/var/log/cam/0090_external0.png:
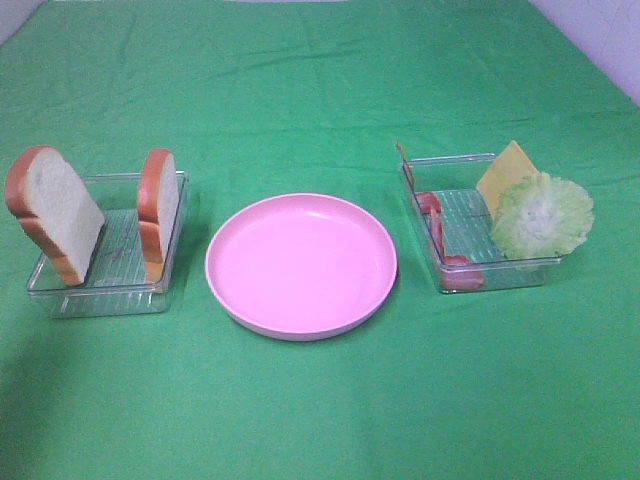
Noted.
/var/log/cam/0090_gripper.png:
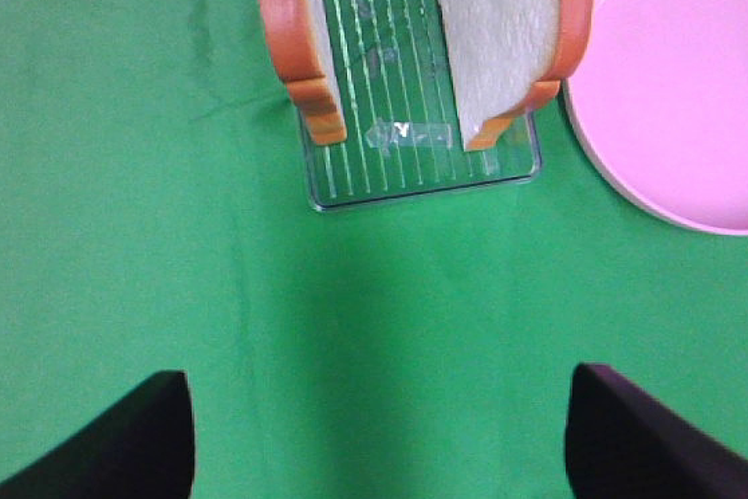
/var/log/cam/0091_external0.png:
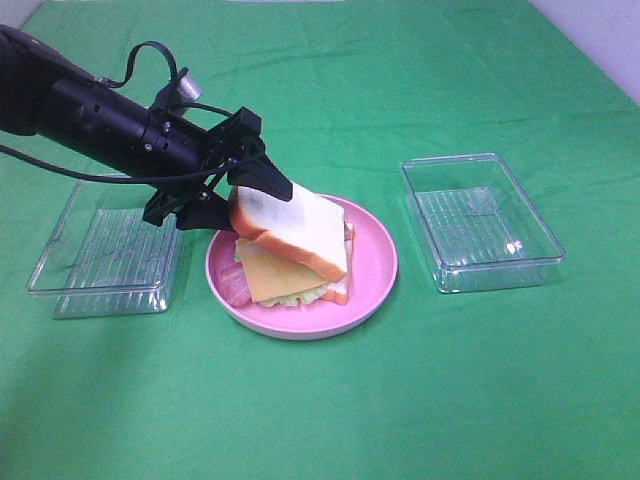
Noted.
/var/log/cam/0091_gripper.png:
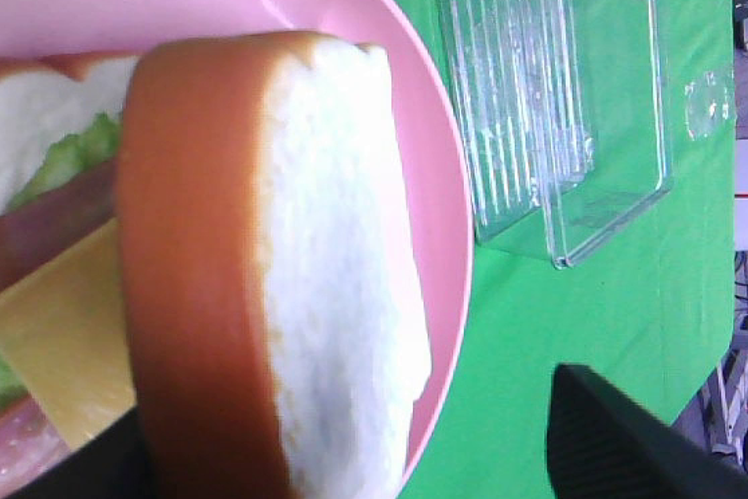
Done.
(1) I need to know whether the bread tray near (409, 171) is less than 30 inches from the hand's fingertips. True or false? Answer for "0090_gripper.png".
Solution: true
